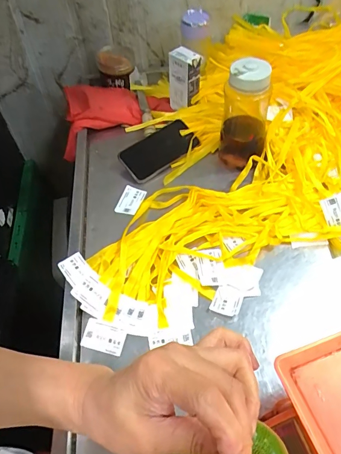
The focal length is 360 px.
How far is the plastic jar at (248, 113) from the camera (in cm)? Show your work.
Edge pixels: (250, 57), (240, 170)
Real span ≈ 20.2 cm
Span in the image = sqrt((250 - 240)^2 + (170 - 57)^2) = 113 px
Depth = focal length * real span / span in the image = 360 * 20.2 / 113 = 64.4 cm
